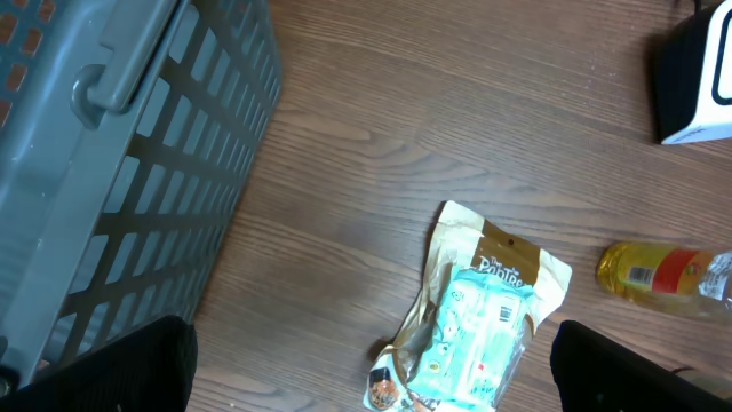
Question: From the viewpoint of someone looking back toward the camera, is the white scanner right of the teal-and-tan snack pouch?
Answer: no

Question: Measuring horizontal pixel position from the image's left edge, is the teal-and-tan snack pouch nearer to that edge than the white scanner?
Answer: yes

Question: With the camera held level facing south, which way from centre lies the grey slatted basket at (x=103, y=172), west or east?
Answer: east

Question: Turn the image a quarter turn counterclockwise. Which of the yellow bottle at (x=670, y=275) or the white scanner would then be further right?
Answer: the yellow bottle

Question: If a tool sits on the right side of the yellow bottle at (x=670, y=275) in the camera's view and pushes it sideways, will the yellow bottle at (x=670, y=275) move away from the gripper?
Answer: no

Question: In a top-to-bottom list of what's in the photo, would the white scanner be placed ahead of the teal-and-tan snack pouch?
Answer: yes

